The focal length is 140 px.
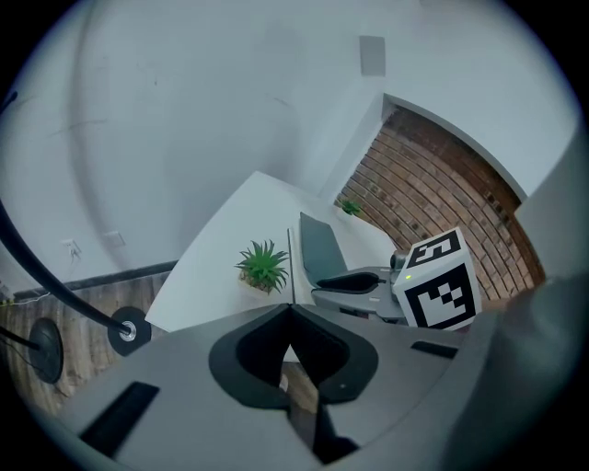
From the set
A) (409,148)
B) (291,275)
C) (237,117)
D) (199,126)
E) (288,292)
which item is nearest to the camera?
(288,292)

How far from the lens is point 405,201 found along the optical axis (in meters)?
0.645

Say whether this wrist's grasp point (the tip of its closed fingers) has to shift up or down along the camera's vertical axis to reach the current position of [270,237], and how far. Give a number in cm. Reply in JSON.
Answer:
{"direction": "up", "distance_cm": 4.6}

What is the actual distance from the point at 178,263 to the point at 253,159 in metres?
0.573

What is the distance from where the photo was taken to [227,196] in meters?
0.658

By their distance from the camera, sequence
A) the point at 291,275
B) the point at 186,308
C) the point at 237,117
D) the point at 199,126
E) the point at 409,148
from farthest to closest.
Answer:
the point at 409,148 → the point at 237,117 → the point at 199,126 → the point at 291,275 → the point at 186,308

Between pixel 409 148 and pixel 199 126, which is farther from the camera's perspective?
pixel 409 148

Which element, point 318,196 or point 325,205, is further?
point 318,196

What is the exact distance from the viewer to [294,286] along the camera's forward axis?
0.246 metres

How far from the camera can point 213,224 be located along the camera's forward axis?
270 millimetres

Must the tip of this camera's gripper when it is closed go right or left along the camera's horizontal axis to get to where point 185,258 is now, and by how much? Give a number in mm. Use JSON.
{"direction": "left", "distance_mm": 189}

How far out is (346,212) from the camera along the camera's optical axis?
523 millimetres

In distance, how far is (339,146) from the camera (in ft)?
2.233

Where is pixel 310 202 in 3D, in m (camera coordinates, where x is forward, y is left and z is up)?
(0.538, -0.070, 0.126)

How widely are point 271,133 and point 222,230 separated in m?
0.527

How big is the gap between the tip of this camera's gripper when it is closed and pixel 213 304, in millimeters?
146

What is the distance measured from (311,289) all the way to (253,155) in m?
0.613

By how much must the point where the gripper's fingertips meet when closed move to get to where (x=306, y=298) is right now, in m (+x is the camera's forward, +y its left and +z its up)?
(0.126, -0.016, -0.062)

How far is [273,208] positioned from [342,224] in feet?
0.946

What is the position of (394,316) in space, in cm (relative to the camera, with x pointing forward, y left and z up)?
(10.9, -10.2, -8.3)

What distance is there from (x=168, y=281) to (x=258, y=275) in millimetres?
143

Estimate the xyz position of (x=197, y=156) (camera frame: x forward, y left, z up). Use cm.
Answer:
(44.3, 37.8, 30.8)

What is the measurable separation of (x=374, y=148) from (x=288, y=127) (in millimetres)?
549

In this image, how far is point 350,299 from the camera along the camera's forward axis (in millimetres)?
151

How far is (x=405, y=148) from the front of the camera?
58.2 cm

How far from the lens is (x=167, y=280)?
161 millimetres

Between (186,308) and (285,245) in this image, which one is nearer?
(186,308)
